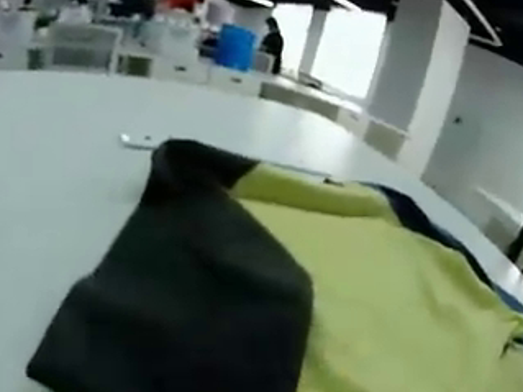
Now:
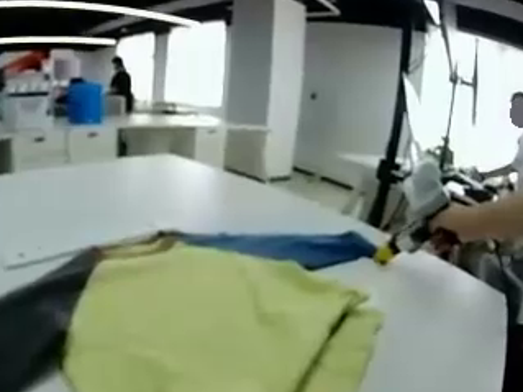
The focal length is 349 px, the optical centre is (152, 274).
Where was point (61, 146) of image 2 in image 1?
[202, 81]
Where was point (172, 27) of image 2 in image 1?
[333, 5]
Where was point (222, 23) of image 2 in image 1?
[383, 17]
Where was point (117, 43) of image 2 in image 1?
[274, 6]
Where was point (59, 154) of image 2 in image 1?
[200, 84]
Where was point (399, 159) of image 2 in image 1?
out of view
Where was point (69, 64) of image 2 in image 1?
[223, 12]
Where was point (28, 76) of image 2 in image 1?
[178, 14]
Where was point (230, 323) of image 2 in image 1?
[403, 302]
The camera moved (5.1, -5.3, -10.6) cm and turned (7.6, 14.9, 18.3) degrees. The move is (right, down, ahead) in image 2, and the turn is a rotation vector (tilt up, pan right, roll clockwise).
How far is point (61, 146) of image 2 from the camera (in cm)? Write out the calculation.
In image 1: (202, 81)
Lens distortion: too large to triangulate
Estimated depth: about 224.7 cm
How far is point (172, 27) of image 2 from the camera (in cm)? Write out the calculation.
In image 1: (333, 5)
Lens distortion: too large to triangulate
Estimated depth: about 521.4 cm
